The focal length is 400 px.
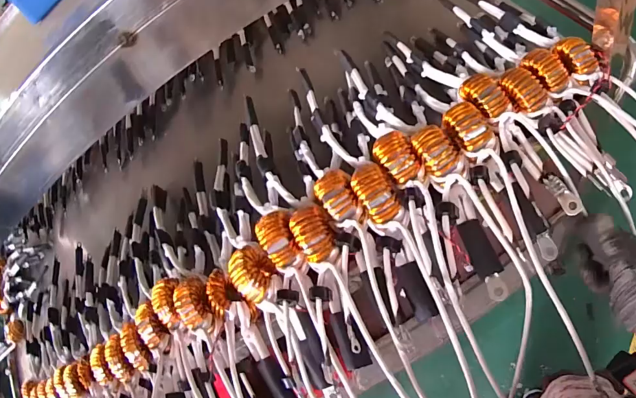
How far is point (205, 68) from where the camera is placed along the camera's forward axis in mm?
831

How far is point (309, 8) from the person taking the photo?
2.569 ft

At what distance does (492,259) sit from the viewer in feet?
1.31

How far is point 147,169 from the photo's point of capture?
81.7cm

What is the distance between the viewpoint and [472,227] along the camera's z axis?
16.43 inches

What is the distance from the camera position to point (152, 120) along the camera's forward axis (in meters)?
0.84

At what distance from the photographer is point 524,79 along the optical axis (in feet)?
1.39

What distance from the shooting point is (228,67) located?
822 mm

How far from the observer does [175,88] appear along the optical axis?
2.566ft
